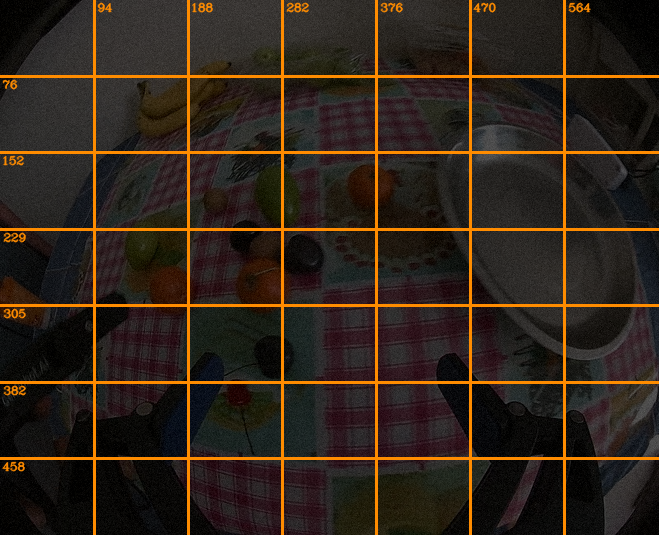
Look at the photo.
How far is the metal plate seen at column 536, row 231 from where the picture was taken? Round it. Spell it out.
Sixteen centimetres.
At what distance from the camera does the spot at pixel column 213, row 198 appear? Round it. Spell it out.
Twenty centimetres.
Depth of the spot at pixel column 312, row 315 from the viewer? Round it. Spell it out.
Seventeen centimetres.
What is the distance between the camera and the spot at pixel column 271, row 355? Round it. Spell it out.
Fourteen centimetres.
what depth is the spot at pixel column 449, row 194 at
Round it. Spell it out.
Fifteen centimetres.
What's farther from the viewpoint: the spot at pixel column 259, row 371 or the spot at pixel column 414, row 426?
The spot at pixel column 259, row 371.
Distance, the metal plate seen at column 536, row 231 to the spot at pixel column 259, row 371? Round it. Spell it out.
Twenty-five centimetres.
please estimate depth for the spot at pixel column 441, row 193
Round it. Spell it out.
Fifteen centimetres.
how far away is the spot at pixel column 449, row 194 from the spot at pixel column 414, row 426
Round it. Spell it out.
Fifteen centimetres.
